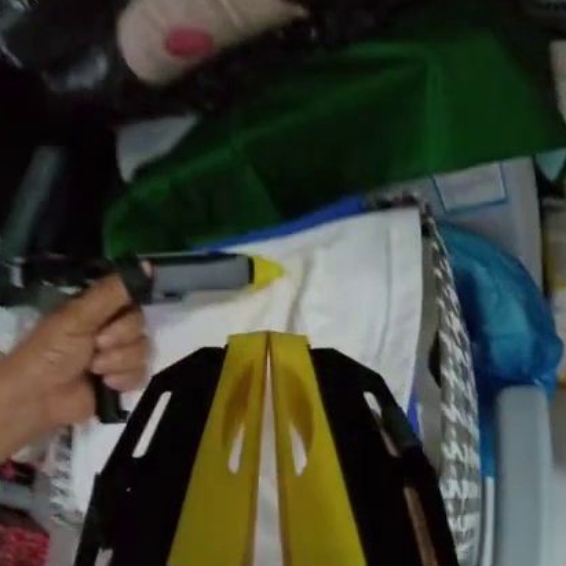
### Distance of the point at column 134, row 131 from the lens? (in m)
0.539

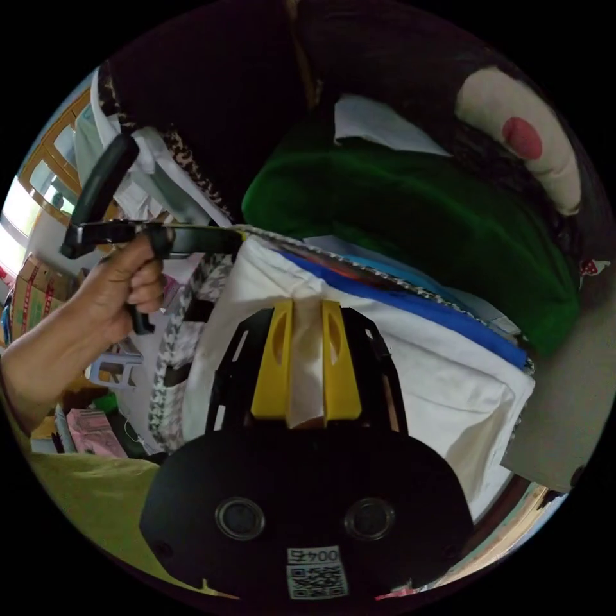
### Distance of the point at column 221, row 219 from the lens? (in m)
0.466

